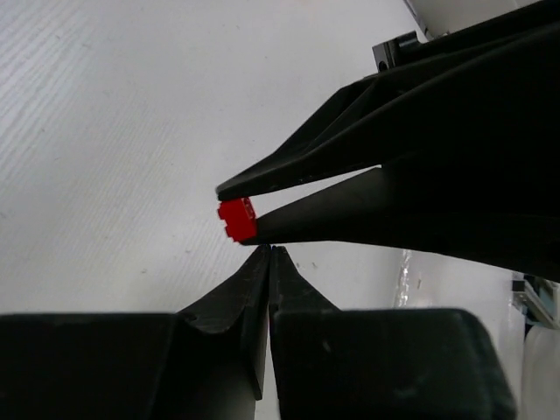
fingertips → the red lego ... 26 millimetres.
